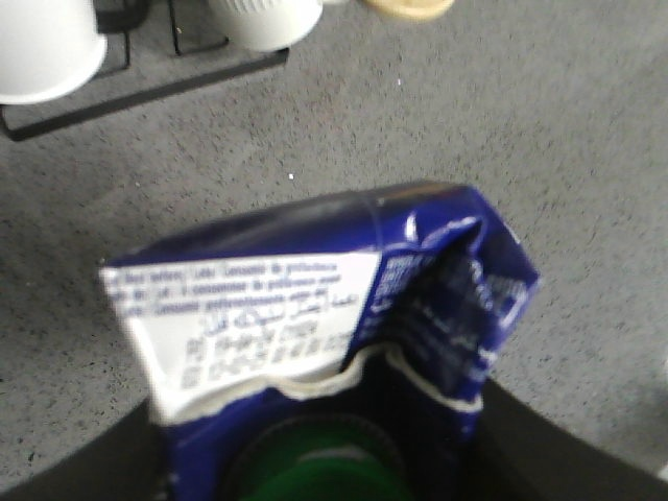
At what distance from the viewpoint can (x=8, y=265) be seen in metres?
0.352

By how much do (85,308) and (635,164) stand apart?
0.503 meters

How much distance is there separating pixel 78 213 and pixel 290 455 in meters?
0.353

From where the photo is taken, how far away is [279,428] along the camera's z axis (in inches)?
3.08

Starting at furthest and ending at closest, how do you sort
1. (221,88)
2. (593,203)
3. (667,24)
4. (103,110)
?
(667,24) → (593,203) → (221,88) → (103,110)

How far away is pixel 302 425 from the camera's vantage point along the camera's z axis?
79 mm

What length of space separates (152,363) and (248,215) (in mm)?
22

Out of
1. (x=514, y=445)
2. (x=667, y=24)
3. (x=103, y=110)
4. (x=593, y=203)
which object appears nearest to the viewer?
(x=514, y=445)

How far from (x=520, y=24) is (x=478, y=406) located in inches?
21.82

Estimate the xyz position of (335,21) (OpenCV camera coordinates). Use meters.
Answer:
(0.001, -0.200, 0.499)

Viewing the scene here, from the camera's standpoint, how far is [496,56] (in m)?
0.521

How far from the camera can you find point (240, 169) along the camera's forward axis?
42.2 centimetres

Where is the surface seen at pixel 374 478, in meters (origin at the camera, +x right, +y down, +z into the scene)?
(0.006, 0.035, 0.073)

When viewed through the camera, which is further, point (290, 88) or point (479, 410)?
point (290, 88)

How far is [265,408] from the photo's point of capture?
0.247ft

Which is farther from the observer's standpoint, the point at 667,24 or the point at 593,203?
the point at 667,24

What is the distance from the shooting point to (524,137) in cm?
49.2

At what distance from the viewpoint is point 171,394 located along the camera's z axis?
0.066 meters

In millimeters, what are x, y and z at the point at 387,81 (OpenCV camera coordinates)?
(50, -138, 486)

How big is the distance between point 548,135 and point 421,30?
0.162 metres

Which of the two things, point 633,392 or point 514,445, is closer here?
point 514,445

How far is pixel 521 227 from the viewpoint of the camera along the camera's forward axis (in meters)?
0.456

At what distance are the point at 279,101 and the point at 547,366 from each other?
31.7 centimetres
